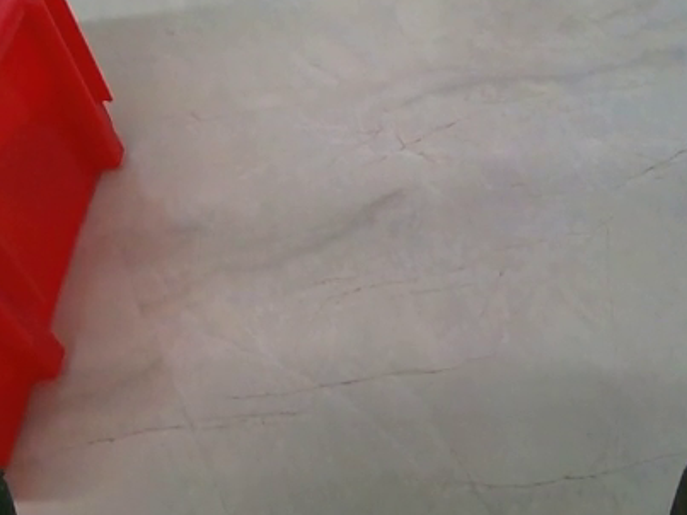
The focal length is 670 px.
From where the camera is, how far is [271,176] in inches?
9.54

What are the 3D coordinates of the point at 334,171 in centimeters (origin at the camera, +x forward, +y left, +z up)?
(24.0, 0.3, 3.1)

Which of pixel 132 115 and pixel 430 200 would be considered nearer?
pixel 430 200

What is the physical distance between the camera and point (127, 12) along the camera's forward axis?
0.331m

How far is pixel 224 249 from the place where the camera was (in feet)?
0.730

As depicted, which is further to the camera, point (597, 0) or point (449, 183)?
point (597, 0)

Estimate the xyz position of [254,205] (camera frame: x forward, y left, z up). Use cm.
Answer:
(23.4, 3.1, 1.8)

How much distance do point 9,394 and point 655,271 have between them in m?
0.186

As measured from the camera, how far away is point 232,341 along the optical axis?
199 millimetres

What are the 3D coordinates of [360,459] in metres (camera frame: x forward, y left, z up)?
(0.172, -0.004, -0.052)

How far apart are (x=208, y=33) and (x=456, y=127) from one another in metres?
0.133

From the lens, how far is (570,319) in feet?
0.624

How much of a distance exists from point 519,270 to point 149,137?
0.504 feet

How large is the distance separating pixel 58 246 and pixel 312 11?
0.540 feet

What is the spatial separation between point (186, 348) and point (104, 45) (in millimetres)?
183

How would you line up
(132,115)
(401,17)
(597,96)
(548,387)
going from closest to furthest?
(548,387)
(597,96)
(132,115)
(401,17)

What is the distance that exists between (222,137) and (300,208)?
53 mm

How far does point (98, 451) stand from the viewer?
182mm

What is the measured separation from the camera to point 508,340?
7.42 inches

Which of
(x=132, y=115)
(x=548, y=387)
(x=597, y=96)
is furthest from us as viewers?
(x=132, y=115)

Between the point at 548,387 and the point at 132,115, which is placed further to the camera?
the point at 132,115

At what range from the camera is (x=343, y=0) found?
312 mm

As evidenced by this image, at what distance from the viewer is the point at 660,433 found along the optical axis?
0.546 feet
